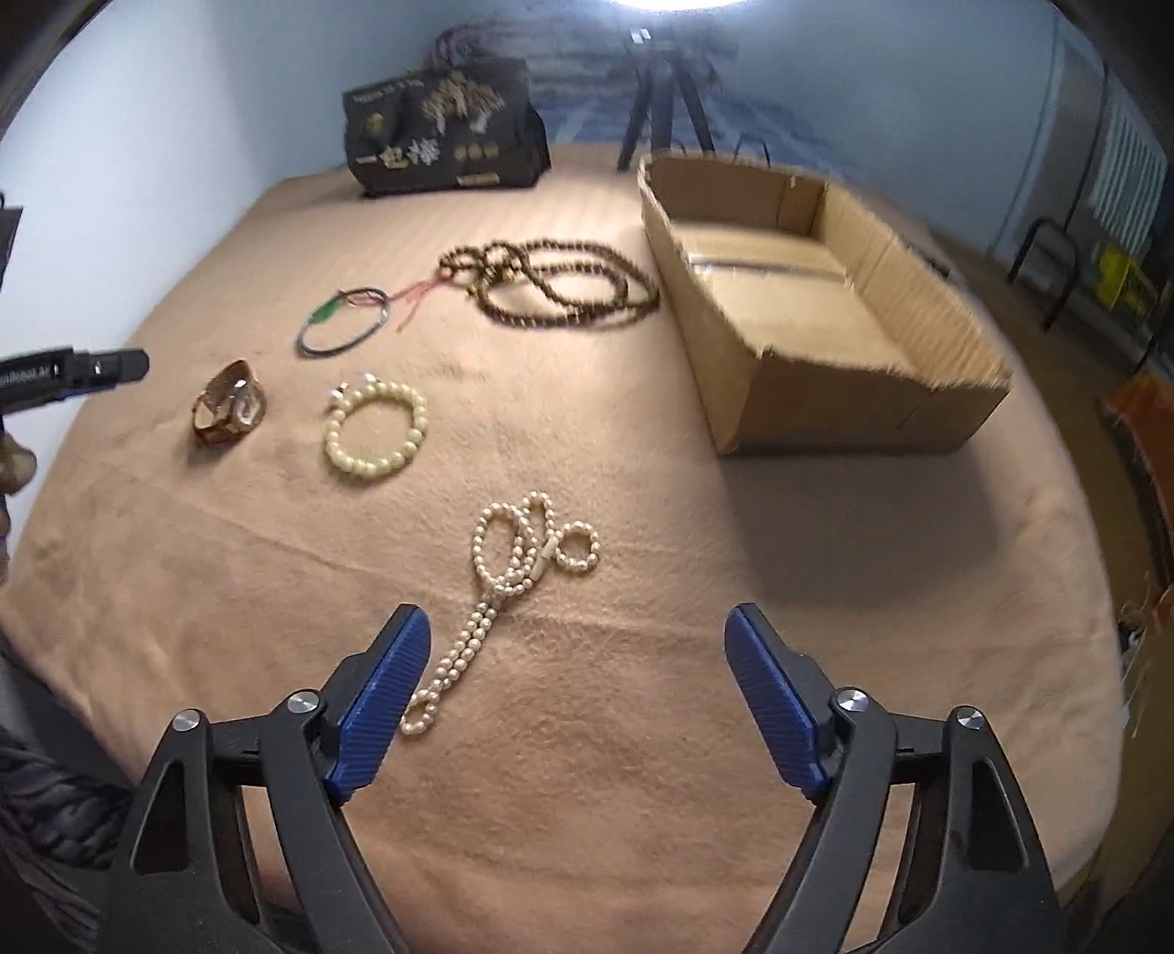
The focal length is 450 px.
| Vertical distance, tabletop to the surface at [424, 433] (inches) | 0 |
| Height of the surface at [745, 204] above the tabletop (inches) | 1 |
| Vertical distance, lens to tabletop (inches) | 6 |
